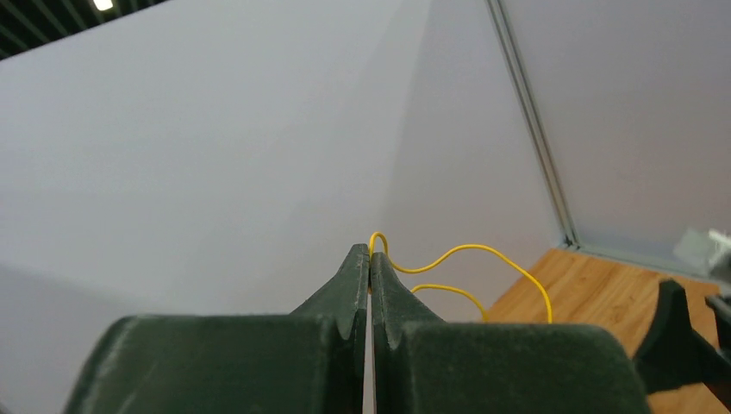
How far off is point (20, 182) from whoever took this picture?
20.7 inches.
Quick check: how far is point (160, 54) from point (20, 182)?
10.7 inches.
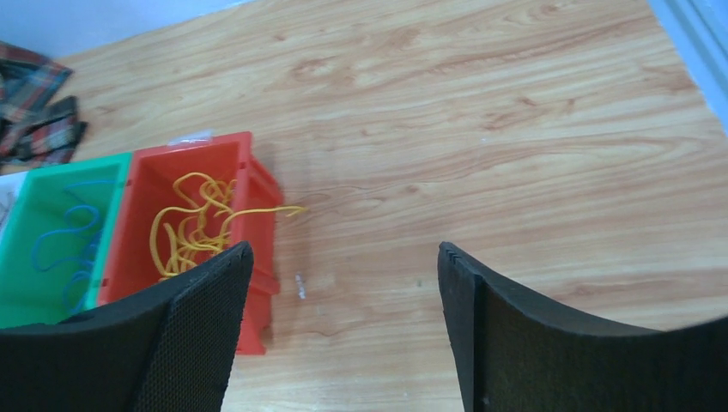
How far off is point (650, 87) from whoever took this picture?
13.0 inches.
Quick check: how far is point (683, 143) from point (467, 235)?
7.7 inches.
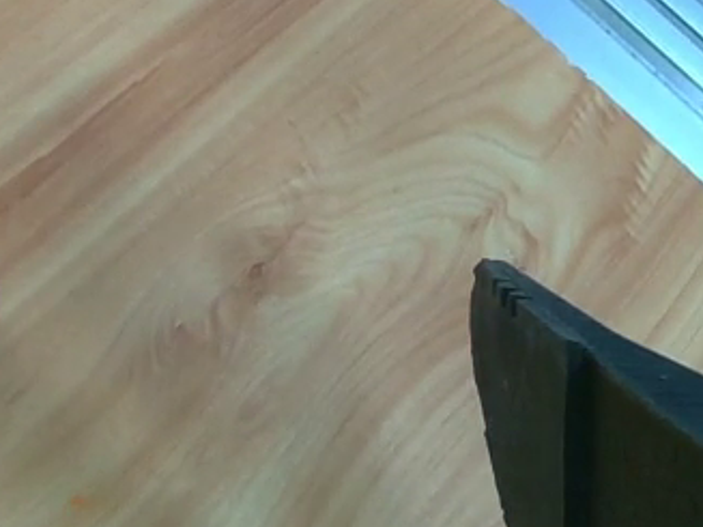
How far off is point (536, 330) from whoever took this picture?
4.7 inches.
Quick check: how far is point (110, 306) from point (142, 175)?
1.3 inches.
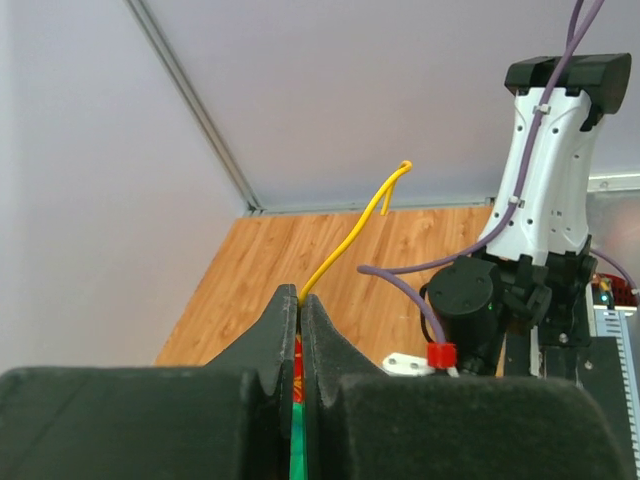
How far off is point (234, 188) from whoever took this picture?
47.8 inches.
Quick check: how far is point (490, 232) from point (324, 302)?
19.2 inches.
